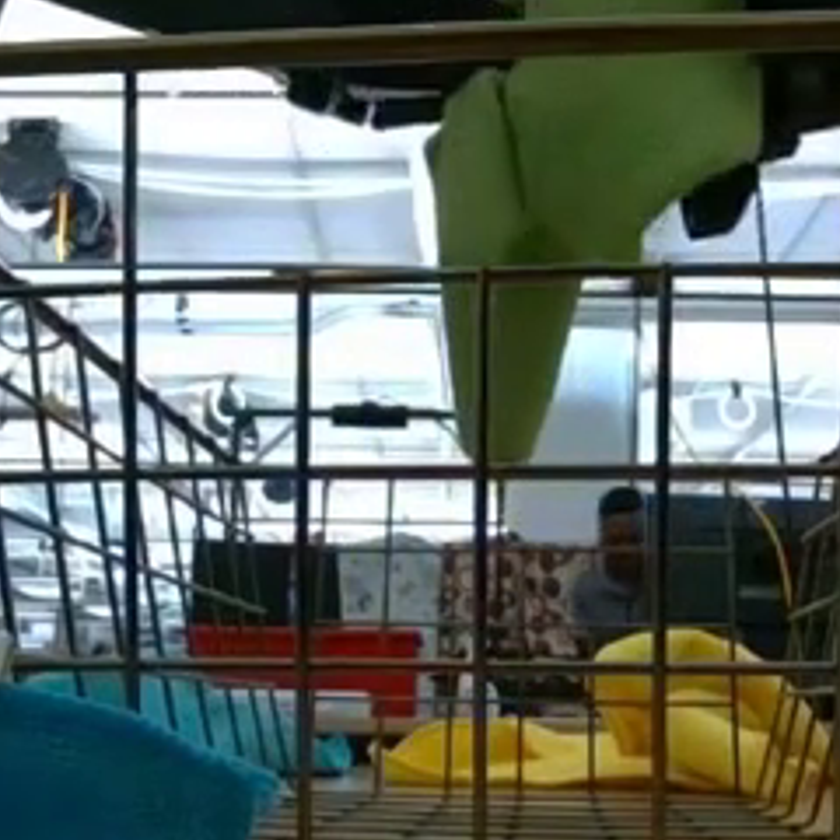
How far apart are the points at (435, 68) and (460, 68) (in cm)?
0.9
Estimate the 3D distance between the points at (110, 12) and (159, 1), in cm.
2.3
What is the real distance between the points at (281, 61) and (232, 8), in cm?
7.2
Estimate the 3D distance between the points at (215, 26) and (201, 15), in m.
0.006
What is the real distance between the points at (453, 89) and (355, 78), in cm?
3.7
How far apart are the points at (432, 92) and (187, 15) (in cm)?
9.1
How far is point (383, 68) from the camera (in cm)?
37.4
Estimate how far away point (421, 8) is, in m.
0.38
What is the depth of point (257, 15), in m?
0.33
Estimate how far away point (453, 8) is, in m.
0.38
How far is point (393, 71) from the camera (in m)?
0.38
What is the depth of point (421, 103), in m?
0.45
